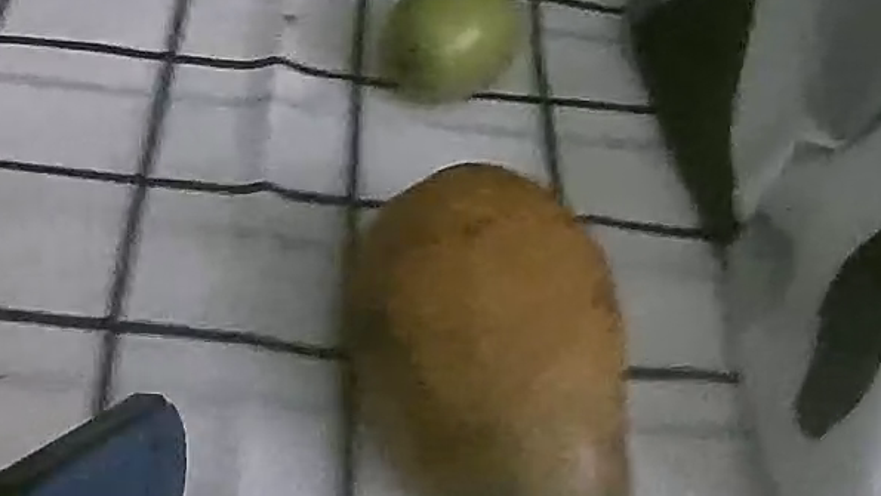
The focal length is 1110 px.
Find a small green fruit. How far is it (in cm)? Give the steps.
Pixel: (455, 33)
Opposite edges: (384, 39), (523, 39)
Size in the image = 523 - 384 = 139 px
True size ≈ 3.2 cm
Distance from the camera = focal length × true size / size in the image = 1110 × 3.2 / 139 = 25.6 cm
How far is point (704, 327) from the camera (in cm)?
23.3
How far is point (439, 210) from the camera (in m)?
0.20
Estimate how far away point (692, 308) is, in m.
0.23
